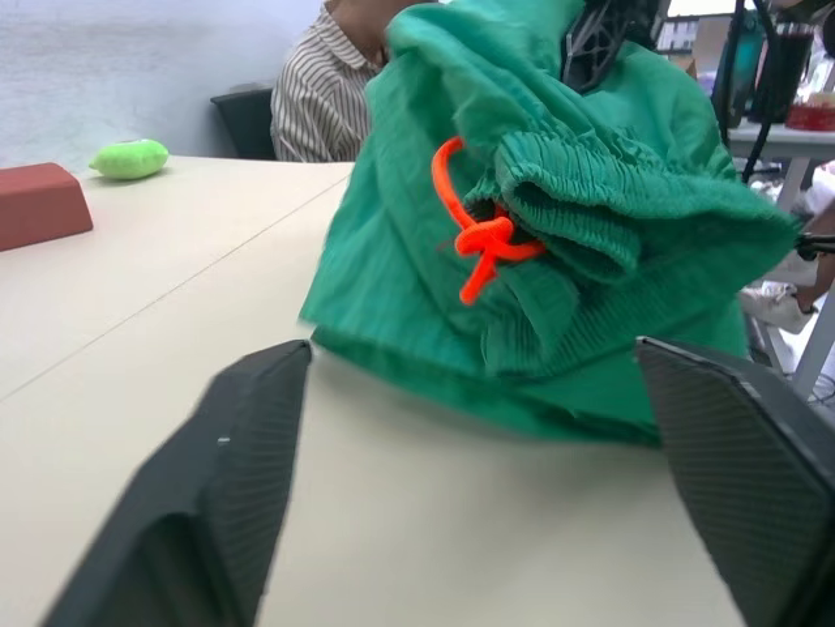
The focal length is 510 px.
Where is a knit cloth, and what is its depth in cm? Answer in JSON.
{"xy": [616, 175], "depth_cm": 16.0}
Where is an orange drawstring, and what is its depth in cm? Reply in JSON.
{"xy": [485, 238], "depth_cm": 16.2}
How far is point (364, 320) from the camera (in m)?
0.231
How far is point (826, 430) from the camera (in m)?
0.063
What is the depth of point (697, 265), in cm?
17.8
